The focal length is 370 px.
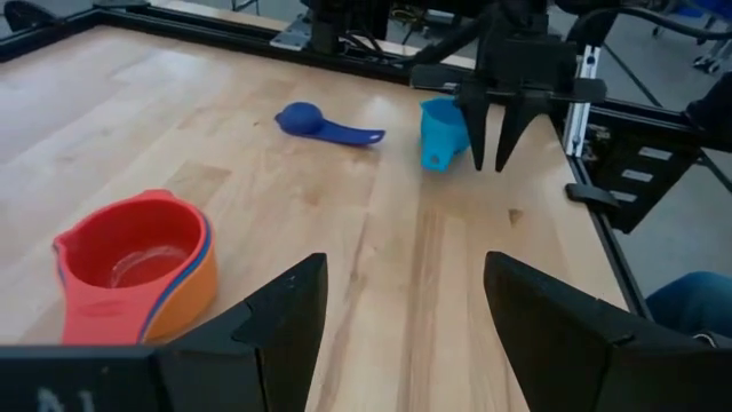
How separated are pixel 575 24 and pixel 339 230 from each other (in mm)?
429

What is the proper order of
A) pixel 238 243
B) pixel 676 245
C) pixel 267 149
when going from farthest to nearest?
1. pixel 676 245
2. pixel 267 149
3. pixel 238 243

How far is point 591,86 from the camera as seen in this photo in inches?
13.28

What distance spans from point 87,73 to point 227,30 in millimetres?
217

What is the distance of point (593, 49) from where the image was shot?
0.49m

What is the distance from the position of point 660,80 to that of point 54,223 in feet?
12.97

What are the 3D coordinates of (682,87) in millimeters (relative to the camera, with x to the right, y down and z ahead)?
(2541, -988, 2973)

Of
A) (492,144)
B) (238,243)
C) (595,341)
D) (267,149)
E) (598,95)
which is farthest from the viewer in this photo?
(492,144)

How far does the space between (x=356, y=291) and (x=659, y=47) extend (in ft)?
16.31

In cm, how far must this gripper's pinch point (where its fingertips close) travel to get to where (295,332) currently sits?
4.1

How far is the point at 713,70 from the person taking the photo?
3.38 metres

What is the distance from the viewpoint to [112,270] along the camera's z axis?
242mm

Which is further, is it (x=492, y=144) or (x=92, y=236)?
(x=492, y=144)

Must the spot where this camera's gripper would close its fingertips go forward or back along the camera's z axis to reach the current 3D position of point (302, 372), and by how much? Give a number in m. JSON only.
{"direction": "back", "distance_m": 0.025}

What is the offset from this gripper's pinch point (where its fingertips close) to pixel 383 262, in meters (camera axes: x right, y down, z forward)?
(0.002, 0.025, 0.196)

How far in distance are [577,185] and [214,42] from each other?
1.813 ft

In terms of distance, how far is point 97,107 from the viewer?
1.362ft

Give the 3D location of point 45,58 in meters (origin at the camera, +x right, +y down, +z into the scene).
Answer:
(-0.424, -0.197, 0.480)

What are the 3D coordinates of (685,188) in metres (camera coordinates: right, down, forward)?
(1.699, -0.113, 1.966)

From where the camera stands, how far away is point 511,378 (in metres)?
0.25

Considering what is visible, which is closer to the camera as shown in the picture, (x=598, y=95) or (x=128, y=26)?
(x=598, y=95)

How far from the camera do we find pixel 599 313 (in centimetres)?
6.8

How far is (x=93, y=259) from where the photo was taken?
8.99 inches

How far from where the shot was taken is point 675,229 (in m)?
1.68

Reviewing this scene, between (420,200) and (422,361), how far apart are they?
0.17 meters

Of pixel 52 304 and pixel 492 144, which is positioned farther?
pixel 492 144

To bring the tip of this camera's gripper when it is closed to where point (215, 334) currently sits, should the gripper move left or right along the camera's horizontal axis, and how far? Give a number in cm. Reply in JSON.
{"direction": "left", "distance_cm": 3.6}
